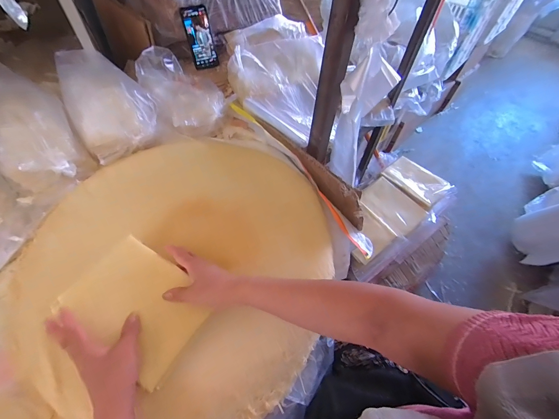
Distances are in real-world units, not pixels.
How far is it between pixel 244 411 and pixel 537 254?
1.34 m

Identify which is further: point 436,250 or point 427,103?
point 427,103

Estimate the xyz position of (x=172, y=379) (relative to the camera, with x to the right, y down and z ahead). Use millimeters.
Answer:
(-146, 233, 365)

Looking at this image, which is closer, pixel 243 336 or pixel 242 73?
pixel 243 336

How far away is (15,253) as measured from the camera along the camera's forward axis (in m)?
0.49

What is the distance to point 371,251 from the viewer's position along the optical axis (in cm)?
58.3

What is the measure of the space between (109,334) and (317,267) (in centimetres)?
33.9

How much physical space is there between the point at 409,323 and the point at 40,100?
2.607 feet

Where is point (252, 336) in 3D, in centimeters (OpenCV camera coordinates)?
(-4.3, 20.0, 42.0)

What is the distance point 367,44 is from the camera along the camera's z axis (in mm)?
421

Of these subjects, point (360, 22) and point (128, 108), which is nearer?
point (360, 22)

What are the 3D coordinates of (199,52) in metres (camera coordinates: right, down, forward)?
(-0.243, -0.480, 0.813)

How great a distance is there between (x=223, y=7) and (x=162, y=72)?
30.1 cm

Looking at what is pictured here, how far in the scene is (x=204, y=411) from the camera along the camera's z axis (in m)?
0.38

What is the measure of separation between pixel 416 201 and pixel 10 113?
1082 mm

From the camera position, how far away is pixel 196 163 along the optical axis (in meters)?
0.63

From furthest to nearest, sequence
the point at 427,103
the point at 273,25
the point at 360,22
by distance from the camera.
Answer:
the point at 427,103
the point at 273,25
the point at 360,22

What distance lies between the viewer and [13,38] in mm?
870

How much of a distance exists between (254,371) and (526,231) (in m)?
1.40

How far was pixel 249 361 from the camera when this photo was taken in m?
0.41

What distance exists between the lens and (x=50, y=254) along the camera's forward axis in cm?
47.4

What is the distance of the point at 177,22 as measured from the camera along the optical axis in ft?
2.51

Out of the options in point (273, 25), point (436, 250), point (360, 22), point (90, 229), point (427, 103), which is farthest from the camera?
point (427, 103)
